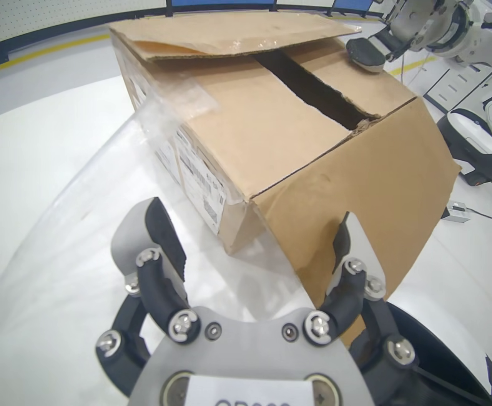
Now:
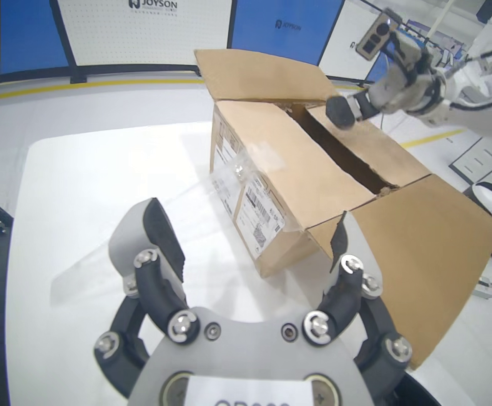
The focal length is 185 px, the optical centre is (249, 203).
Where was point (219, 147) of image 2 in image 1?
[138, 99]
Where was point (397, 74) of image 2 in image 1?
out of view
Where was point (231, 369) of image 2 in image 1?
on the gripper
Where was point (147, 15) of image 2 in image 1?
out of view
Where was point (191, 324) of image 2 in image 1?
on the gripper
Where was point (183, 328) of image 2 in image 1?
on the gripper
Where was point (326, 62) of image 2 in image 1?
out of view
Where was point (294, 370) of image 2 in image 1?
on the gripper
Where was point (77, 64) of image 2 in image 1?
out of view
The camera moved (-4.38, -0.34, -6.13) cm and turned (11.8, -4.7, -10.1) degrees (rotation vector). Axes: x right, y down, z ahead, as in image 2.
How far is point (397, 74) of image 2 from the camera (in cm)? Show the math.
Same point in image 1: out of view, so can't triangulate
Depth ≈ 22.5 cm
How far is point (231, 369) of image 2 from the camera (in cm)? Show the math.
Same point in image 1: it moves with the camera, so can't triangulate
Depth ≈ 5.3 cm
